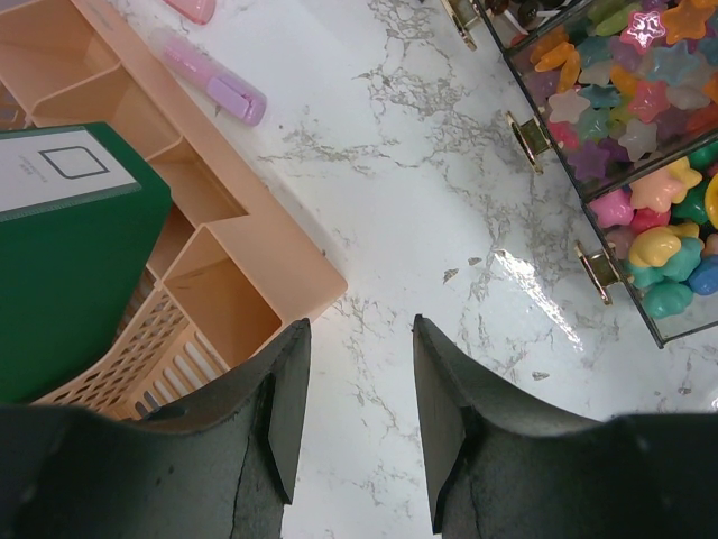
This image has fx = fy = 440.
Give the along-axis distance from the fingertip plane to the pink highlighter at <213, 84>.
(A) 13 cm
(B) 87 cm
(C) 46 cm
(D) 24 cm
D
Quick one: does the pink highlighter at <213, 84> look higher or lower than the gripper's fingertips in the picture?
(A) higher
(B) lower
A
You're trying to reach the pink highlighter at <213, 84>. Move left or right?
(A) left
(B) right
A
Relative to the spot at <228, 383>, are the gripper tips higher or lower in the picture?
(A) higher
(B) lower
A
